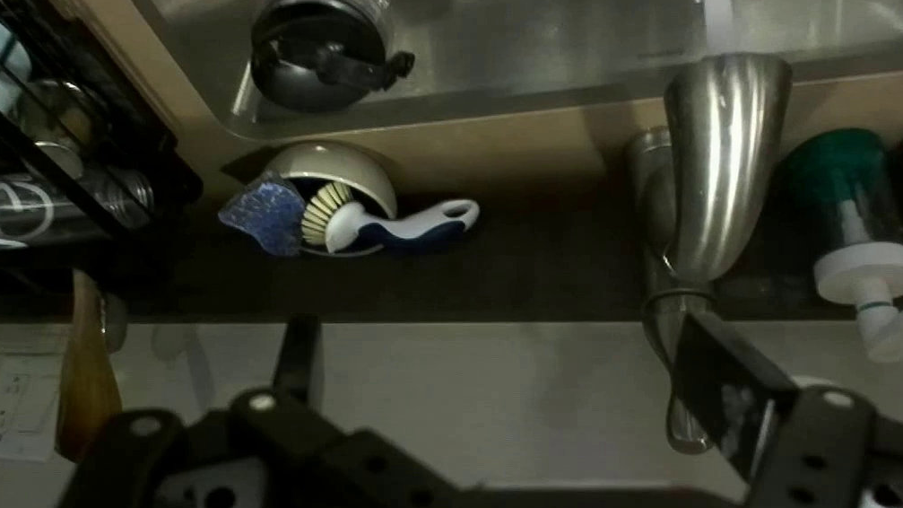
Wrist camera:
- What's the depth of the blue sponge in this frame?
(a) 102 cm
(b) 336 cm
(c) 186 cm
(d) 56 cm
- (d)
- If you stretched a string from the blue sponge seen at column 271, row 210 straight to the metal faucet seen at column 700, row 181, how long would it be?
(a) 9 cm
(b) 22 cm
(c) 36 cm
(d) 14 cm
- (c)
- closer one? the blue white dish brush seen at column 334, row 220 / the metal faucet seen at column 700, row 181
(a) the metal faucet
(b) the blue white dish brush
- (a)
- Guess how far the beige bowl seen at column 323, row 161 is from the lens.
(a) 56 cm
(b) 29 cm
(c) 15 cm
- (a)
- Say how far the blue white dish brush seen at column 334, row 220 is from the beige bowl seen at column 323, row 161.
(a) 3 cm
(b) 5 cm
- (b)
